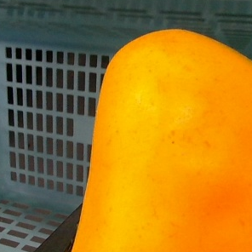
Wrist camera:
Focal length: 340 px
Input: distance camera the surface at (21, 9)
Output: 22.4 centimetres
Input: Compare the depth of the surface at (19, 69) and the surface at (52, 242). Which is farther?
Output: the surface at (19, 69)
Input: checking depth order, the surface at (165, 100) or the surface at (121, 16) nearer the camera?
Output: the surface at (165, 100)
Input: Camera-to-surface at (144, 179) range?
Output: 6.4 centimetres
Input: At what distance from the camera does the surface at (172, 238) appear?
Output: 6.0 centimetres
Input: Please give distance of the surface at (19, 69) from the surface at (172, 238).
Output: 38.2 centimetres
